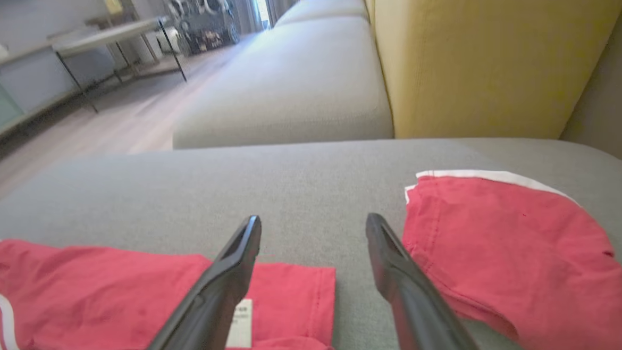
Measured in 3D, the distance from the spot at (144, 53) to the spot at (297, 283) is 353.8 cm.
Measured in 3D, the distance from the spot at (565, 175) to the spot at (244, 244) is 40.1 cm.
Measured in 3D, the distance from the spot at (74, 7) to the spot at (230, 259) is 351.6 cm.
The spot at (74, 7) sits 240.9 cm from the camera.
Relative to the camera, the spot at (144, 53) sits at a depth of 292.1 cm.
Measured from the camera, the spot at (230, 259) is 8.2 cm away.
